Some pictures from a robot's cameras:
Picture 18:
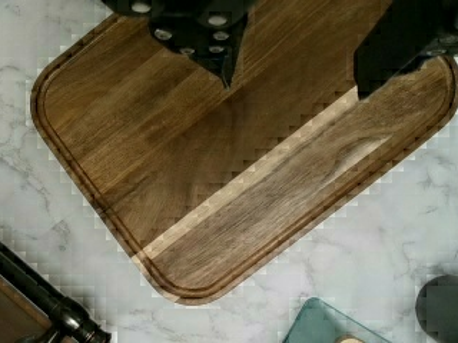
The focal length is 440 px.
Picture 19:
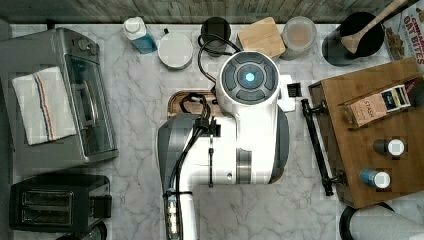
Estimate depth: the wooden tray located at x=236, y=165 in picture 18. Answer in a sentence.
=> It's roughly 466 mm from the lens.
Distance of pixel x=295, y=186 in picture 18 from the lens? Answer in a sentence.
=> The camera is 463 mm from pixel x=295, y=186 in picture 18.
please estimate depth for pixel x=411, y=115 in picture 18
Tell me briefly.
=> Roughly 468 mm.
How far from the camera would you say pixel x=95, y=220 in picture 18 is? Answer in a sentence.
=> The depth is 478 mm.
